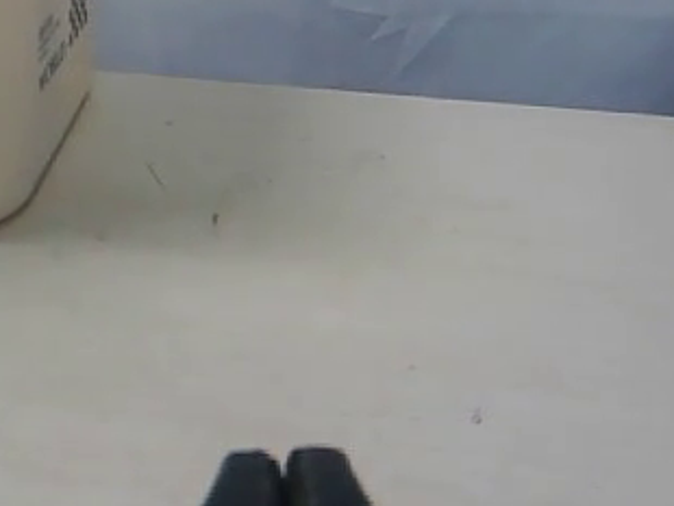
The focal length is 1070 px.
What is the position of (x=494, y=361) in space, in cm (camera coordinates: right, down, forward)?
(6.5, 4.5, 45.0)

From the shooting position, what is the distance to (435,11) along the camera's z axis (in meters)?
0.774

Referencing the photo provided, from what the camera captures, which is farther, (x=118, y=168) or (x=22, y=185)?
(x=118, y=168)

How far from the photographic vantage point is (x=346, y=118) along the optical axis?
64.7cm

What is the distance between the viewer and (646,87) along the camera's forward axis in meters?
0.786

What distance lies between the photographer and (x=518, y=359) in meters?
0.452

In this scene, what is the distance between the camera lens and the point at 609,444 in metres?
0.412

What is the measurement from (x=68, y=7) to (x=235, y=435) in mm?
275

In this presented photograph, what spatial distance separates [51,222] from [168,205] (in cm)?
6.0

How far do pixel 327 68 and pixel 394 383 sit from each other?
42.1 centimetres

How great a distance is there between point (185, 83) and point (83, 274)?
22.9 centimetres

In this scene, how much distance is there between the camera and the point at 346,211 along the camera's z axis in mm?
550

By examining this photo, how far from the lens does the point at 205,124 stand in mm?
630

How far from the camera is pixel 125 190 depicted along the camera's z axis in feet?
1.820

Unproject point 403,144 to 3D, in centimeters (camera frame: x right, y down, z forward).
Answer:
(3.8, -6.3, 62.3)

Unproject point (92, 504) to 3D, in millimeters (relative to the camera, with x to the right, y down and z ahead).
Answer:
(-84, 87, 365)

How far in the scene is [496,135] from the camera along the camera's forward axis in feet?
2.099

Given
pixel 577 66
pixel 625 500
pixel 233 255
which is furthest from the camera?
pixel 577 66

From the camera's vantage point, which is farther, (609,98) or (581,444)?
(609,98)

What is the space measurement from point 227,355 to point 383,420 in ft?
0.239

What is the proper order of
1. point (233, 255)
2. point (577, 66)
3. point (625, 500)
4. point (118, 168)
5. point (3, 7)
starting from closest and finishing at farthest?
point (625, 500), point (3, 7), point (233, 255), point (118, 168), point (577, 66)

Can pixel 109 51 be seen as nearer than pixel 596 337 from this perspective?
No

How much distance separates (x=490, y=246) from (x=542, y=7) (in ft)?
0.974
